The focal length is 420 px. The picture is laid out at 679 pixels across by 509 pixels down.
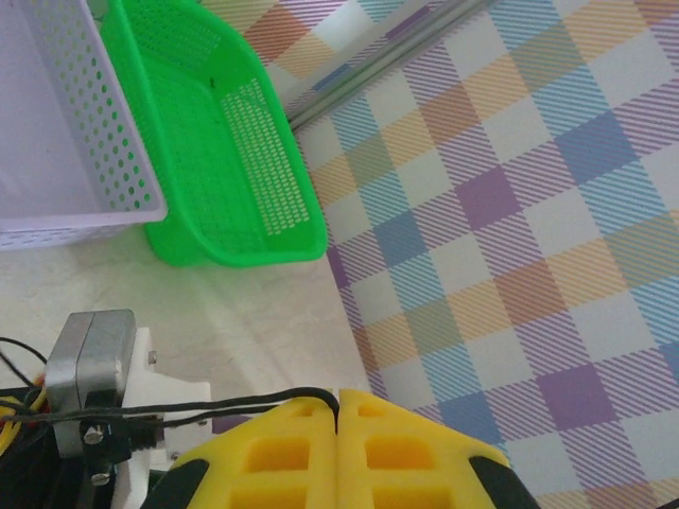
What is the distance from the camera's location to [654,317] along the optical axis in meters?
0.599

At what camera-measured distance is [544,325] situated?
67.2 cm

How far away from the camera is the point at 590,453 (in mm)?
633

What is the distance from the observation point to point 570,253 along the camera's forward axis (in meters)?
0.657

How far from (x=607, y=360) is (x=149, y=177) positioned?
676mm

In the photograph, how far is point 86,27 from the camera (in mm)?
402

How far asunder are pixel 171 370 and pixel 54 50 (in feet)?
1.148

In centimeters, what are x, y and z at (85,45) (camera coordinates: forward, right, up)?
(40.5, -24.4, 20.7)

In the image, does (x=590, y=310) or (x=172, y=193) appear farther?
(x=590, y=310)

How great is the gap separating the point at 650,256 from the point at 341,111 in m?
0.609

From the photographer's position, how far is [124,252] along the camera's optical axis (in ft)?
1.404

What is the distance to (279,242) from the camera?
2.018ft

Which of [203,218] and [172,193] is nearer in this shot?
[172,193]

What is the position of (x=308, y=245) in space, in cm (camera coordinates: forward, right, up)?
(58.3, -3.5, 1.5)

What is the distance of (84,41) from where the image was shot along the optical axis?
1.329 ft

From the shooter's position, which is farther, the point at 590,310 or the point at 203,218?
the point at 590,310

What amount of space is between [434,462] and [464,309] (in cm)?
70.9
